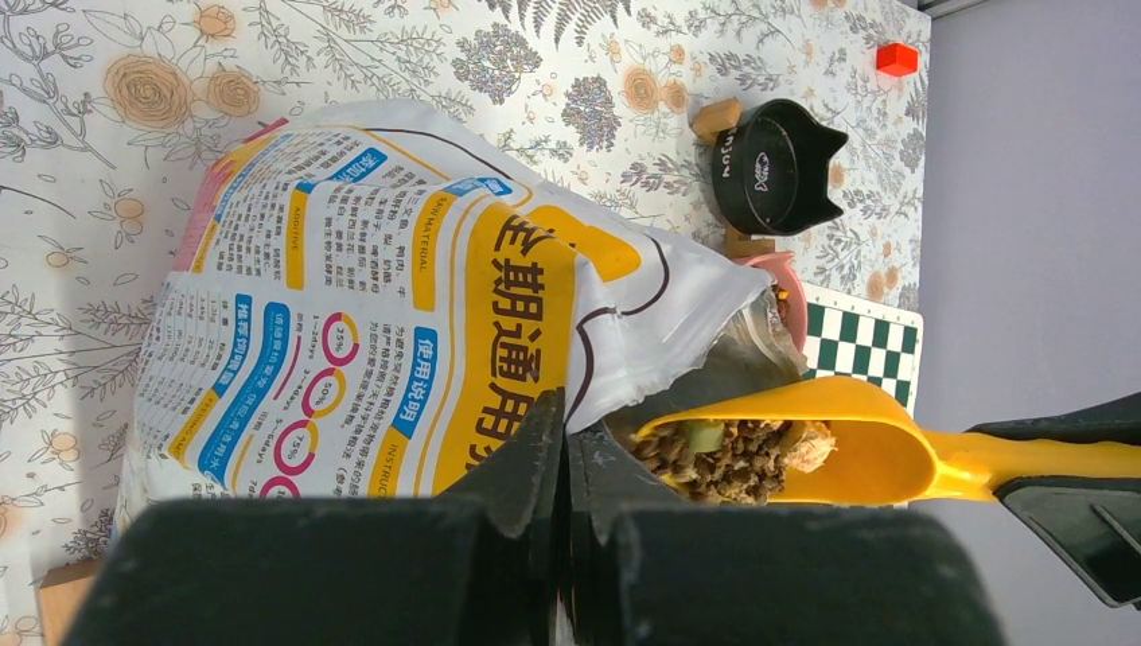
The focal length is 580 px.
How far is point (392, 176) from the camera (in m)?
0.201
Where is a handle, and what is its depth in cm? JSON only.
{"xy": [984, 460], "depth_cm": 23.2}
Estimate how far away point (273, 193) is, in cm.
22.1
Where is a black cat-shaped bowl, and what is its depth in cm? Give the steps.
Pixel: (774, 151)
Edges: (773, 235), (783, 99)
Apparent span = sqrt((783 - 773)^2 + (235 - 99)^2) = 136 px
Real span: about 12.5 cm
Depth = focal length * real span / apparent span = 580 * 12.5 / 136 = 53.3 cm
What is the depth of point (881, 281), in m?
0.745
